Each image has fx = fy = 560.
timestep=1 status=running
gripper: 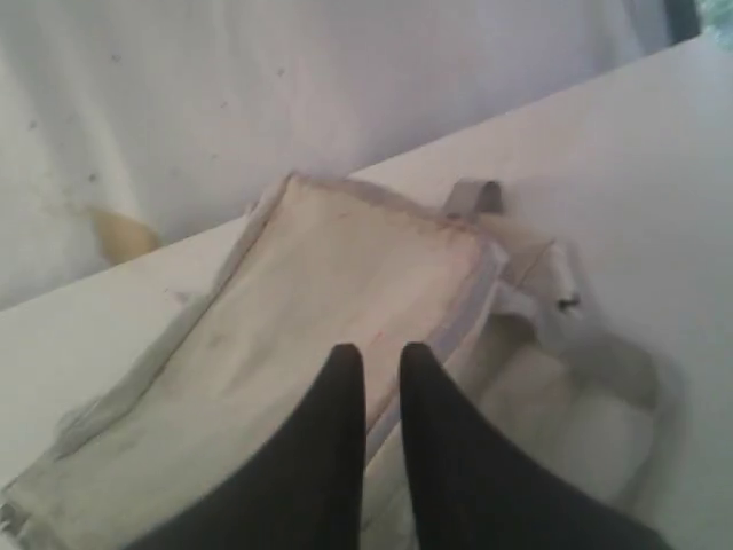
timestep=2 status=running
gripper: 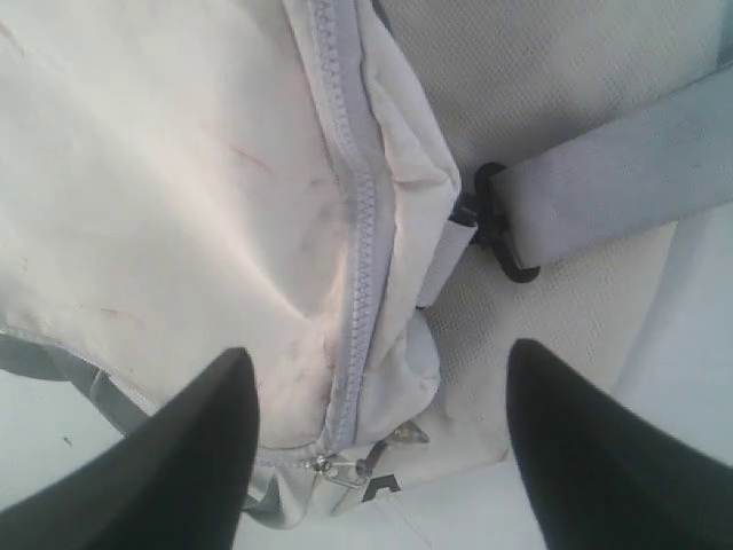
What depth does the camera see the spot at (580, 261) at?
approximately 21.7 centimeters
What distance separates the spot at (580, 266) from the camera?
approximately 21.8 centimeters
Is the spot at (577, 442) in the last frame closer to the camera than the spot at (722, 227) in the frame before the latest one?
yep
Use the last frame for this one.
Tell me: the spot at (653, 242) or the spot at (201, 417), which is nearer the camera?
the spot at (201, 417)
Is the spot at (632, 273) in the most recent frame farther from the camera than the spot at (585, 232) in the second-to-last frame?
nope
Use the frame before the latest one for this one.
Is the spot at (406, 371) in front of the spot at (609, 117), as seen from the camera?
yep
